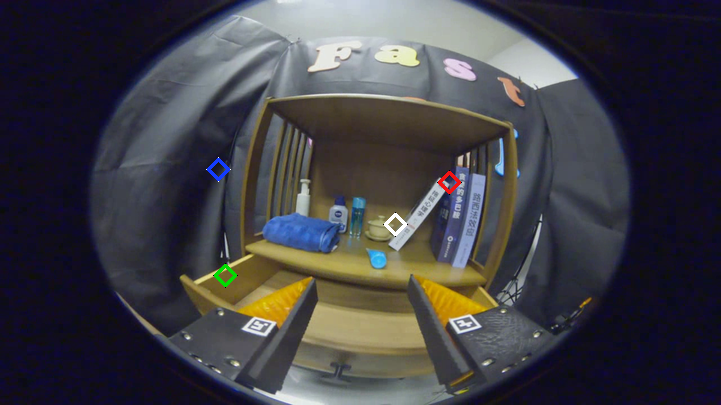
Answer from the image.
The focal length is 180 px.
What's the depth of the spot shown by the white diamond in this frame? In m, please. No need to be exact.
0.65 m
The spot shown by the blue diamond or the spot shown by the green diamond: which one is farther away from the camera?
the spot shown by the blue diamond
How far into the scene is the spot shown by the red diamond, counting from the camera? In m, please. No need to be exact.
0.44 m
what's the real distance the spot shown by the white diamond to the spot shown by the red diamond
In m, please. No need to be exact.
0.28 m
